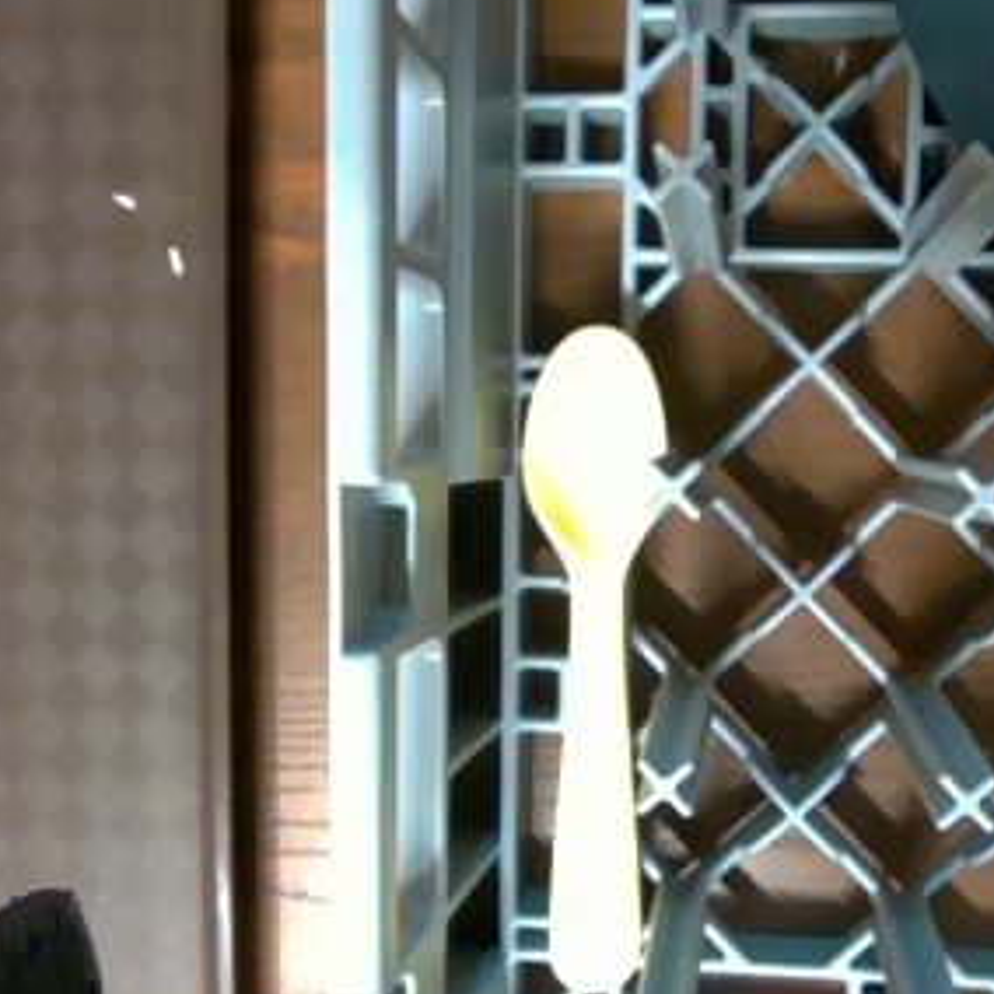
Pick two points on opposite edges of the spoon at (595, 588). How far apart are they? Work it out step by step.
Real span ≈ 16.0 cm
Endpoints: (595, 327), (595, 992)
Span in the image = 992 - 327 = 665 px
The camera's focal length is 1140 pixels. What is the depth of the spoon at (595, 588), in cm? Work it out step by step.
Depth = focal length × real span / span in the image = 1140 × 16.0 / 665 = 27.4 cm
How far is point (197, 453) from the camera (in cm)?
29.7
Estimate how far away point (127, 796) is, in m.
0.309
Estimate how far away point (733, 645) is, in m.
0.271
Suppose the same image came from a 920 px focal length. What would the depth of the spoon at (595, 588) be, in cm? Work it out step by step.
Depth = focal length × real span / span in the image = 920 × 16.0 / 665 = 22.1 cm
